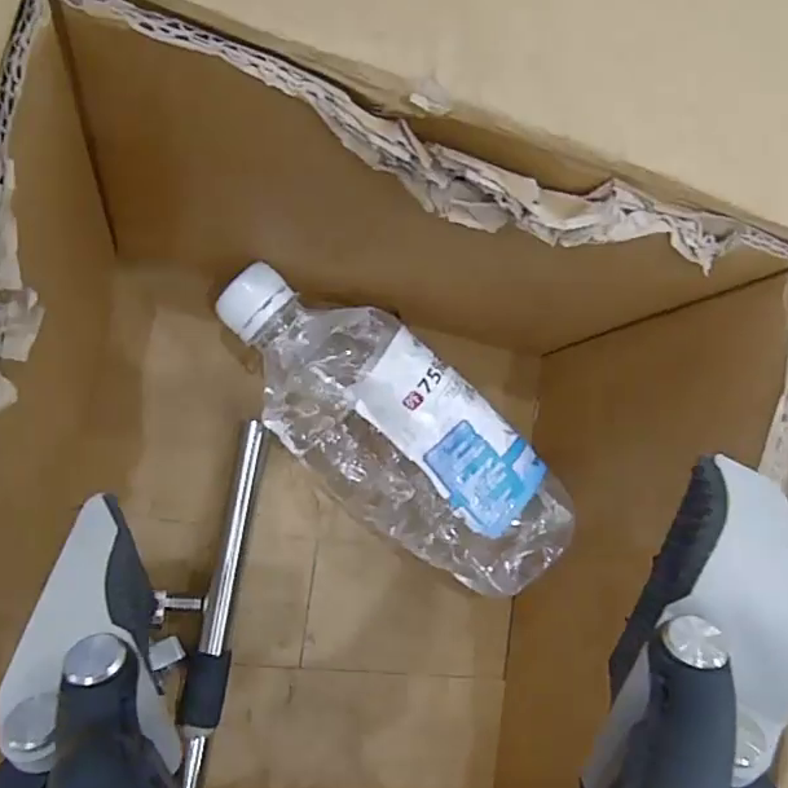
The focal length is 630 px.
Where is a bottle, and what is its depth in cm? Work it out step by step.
Location: (394, 431)
Endpoints: (238, 277), (537, 576)
Span in pixels = √((537 - 238)² + (576 - 277)²) = 423 px
True span ≈ 17.6 cm
Distance = focal length × true span / span in pixels = 630 × 17.6 / 423 = 26.2 cm
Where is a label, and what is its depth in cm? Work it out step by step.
Location: (480, 465)
Endpoints: (377, 360), (522, 509)
Span in pixels = √((522 - 377)² + (509 - 360)²) = 208 px
True span ≈ 8.6 cm
Distance = focal length × true span / span in pixels = 630 × 8.6 / 208 = 26.0 cm
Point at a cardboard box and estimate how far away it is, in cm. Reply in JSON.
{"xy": [377, 52], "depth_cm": 14.6}
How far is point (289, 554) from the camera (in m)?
0.29
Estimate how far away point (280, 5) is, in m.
0.14
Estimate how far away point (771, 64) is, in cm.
18.4
